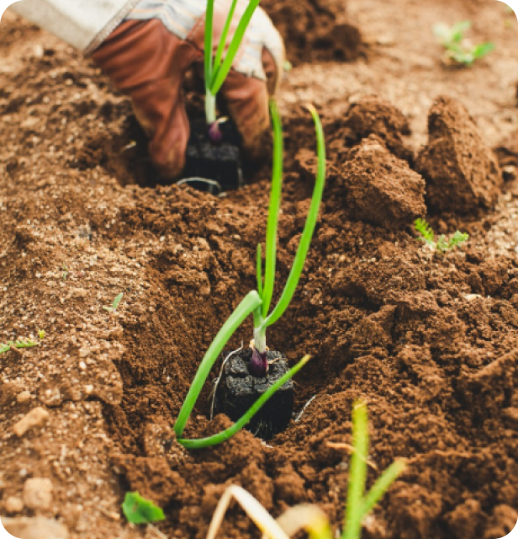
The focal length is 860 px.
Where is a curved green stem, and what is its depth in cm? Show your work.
Position in the image: (307, 226)
Opposite edges: (273, 322), (314, 107)
Span in the image = sqrt((314 - 273)^2 + (322 - 107)^2) = 219 px
Actual span ≈ 11.2 cm
Distance from the camera = focal length * actual span / span in the image = 860 * 11.2 / 219 = 44.0 cm
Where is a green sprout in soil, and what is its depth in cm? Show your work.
Position in the image: (261, 296)
Opposite edges: (211, 444), (315, 110)
Span in the image = sqrt((315 - 211)^2 + (444 - 110)^2) = 350 px
Actual span ≈ 18.2 cm
Distance from the camera = focal length * actual span / span in the image = 860 * 18.2 / 350 = 44.7 cm
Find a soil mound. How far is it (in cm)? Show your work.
Position in the image: (457, 161)
Opposite edges: (441, 97), (470, 210)
Span in the image = sqrt((470 - 441)^2 + (210 - 97)^2) = 117 px
Actual span ≈ 8.1 cm
Distance from the camera = focal length * actual span / span in the image = 860 * 8.1 / 117 = 59.5 cm
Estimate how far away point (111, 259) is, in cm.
55.2
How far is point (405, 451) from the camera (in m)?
0.462
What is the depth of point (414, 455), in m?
0.461
